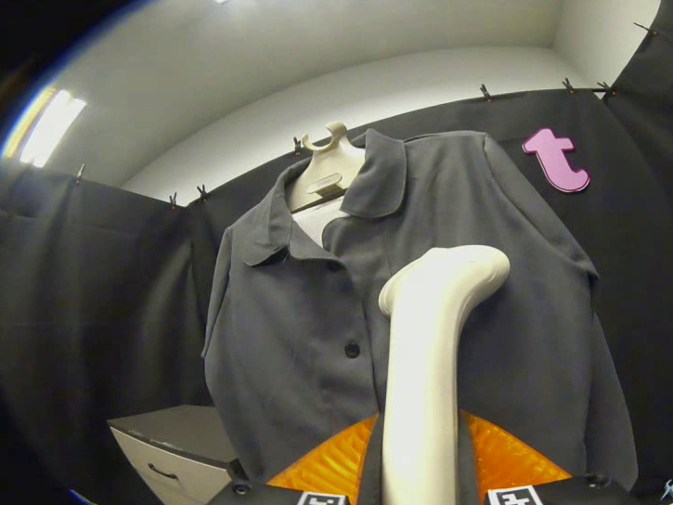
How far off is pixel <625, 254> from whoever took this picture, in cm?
57

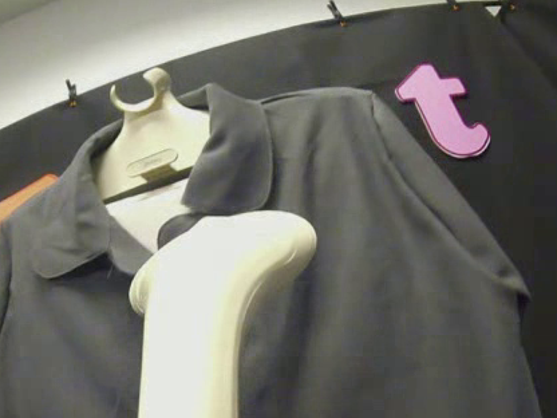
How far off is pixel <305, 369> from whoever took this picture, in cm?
27

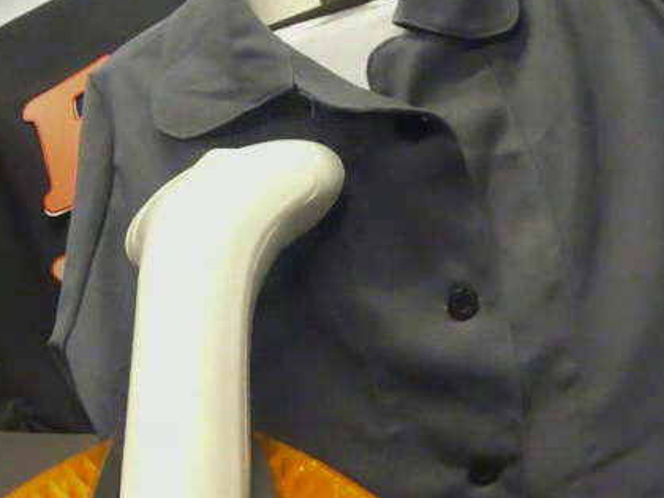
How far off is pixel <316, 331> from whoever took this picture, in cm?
25

